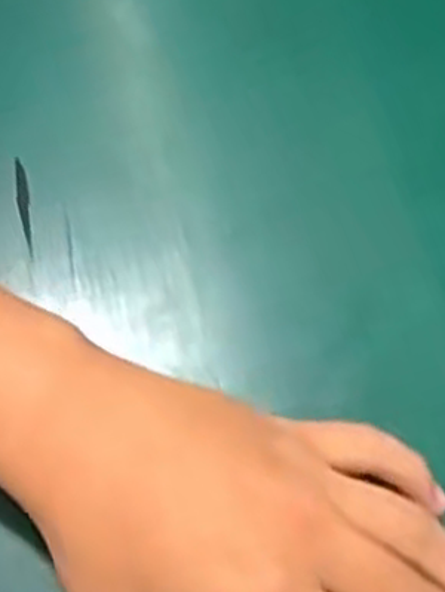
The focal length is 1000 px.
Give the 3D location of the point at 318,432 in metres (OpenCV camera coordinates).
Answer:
(0.034, 0.047, 0.367)

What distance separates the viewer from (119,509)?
1.104 feet

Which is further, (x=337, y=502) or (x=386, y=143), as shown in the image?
(x=386, y=143)

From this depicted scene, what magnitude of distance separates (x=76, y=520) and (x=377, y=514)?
0.328ft

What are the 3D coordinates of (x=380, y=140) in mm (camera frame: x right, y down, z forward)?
(70, -68, 435)

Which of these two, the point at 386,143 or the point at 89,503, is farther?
the point at 386,143

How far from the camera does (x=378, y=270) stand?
1.379 feet

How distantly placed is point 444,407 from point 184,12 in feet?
0.697

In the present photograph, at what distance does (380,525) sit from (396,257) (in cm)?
11.8

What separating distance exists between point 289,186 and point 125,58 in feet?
0.334

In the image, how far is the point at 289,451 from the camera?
0.354 metres

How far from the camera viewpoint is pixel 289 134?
43.9cm

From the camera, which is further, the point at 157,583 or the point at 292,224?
the point at 292,224

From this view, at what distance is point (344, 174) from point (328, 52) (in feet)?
0.206

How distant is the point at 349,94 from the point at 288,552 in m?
0.205

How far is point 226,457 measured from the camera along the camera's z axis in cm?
34.4

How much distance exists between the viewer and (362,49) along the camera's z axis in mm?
451

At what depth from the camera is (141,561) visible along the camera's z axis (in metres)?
0.336

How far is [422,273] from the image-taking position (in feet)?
1.384

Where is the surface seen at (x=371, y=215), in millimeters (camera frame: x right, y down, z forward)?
(63, -34, 426)

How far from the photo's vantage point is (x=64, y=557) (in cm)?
34.0
